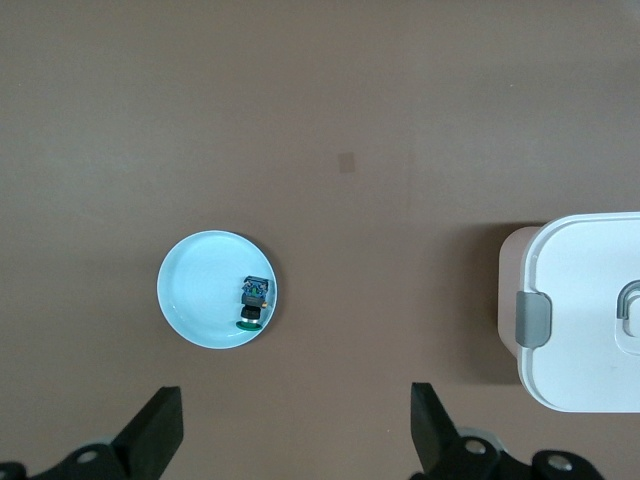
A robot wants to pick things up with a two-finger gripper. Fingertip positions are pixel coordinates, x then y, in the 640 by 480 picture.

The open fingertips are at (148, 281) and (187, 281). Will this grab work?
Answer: Yes

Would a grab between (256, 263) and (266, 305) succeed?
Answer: No

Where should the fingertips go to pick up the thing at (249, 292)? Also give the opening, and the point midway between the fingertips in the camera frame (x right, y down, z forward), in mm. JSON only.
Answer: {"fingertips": [[237, 313], [259, 340]], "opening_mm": 55, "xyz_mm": [-117, 129, 604]}

